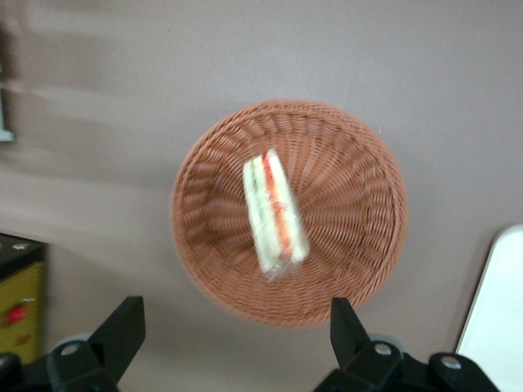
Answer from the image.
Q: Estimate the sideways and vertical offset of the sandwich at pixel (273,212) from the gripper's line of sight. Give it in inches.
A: Right 0.9 inches, then up 0.3 inches
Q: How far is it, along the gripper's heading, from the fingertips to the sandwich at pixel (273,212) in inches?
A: 7.4 inches
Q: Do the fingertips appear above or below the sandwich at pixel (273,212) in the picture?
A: Below
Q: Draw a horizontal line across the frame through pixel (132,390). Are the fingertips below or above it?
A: Above
